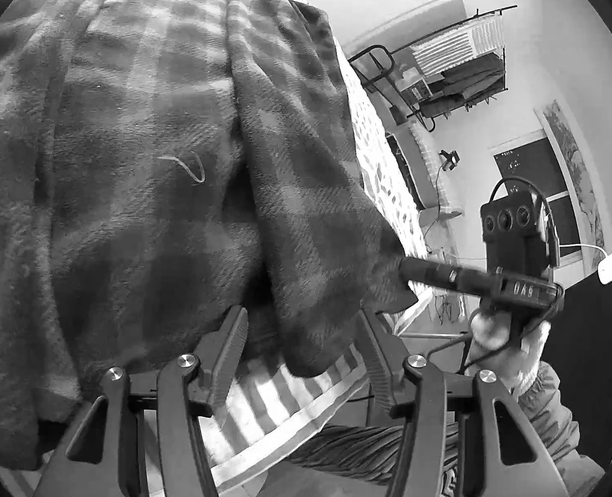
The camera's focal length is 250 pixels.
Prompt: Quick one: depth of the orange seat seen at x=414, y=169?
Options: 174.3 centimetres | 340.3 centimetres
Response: 174.3 centimetres

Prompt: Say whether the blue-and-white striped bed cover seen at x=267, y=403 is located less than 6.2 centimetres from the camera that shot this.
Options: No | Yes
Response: No

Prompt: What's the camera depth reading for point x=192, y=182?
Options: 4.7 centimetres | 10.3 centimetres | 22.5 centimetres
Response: 10.3 centimetres

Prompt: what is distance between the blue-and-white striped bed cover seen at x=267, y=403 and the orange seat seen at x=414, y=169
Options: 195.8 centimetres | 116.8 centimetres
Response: 195.8 centimetres

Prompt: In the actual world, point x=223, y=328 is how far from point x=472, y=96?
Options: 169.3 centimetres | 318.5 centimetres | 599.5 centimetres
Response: 318.5 centimetres

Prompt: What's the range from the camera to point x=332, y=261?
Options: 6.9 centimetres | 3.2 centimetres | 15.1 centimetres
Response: 15.1 centimetres

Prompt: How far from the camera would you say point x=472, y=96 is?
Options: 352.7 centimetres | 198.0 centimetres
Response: 198.0 centimetres

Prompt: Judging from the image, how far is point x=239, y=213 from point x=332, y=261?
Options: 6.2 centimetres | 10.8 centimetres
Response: 6.2 centimetres

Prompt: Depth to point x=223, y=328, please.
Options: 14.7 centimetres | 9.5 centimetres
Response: 9.5 centimetres

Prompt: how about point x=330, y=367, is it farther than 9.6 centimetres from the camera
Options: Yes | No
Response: Yes

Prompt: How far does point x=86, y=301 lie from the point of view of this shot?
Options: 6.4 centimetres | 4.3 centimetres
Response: 6.4 centimetres

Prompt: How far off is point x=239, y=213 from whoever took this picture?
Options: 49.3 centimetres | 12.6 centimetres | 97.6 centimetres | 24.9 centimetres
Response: 12.6 centimetres

